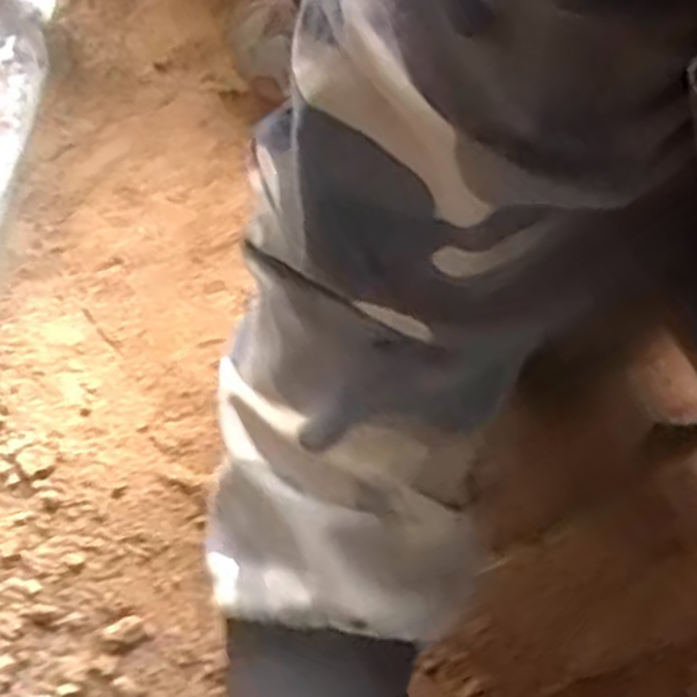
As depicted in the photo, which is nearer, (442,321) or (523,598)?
(442,321)

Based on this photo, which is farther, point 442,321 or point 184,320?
point 184,320

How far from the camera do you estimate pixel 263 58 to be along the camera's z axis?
707 mm

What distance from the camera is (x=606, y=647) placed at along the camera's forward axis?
59.2cm

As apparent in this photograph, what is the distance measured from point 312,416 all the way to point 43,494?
0.292m

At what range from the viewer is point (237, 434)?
34.2 cm

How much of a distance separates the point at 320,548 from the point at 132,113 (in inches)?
18.69

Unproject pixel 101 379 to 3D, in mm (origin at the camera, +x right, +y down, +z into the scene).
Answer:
(-155, 20, 608)

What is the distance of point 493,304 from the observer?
1.080 ft

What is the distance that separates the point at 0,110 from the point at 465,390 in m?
0.431

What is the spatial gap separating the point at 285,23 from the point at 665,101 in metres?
0.447

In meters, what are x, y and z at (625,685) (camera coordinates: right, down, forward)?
(0.153, 0.191, 0.582)

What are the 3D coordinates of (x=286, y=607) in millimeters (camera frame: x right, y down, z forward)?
(-21, 85, 321)

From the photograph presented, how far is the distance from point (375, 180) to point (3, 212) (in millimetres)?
416

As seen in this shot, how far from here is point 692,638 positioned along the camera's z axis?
0.601m

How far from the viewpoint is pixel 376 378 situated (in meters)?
0.338

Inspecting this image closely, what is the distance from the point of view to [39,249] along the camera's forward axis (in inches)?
25.64

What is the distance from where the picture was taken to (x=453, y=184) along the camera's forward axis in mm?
274

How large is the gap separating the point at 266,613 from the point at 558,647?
310 millimetres

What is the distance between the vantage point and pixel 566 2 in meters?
0.248
